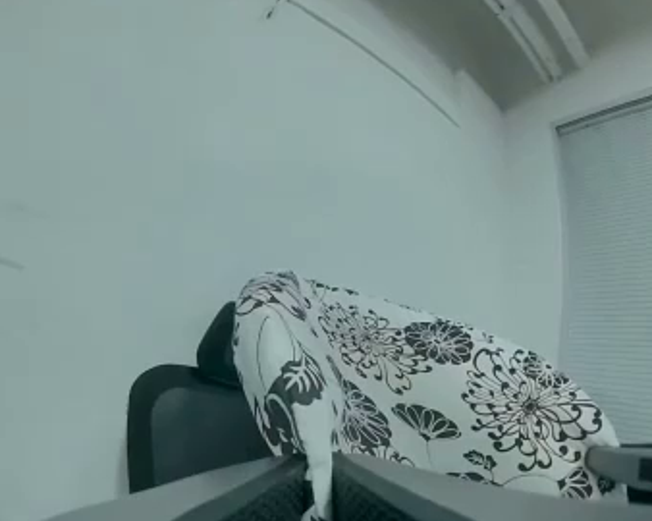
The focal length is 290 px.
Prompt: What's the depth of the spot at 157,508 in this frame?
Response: Around 5.1 cm.

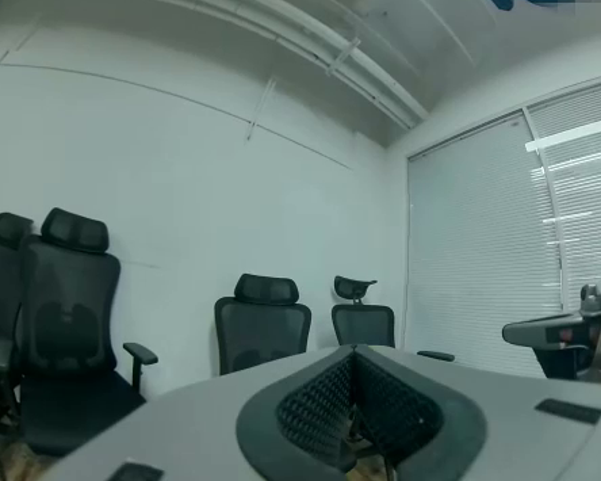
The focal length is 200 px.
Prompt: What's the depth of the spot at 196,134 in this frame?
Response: Around 120.1 cm.

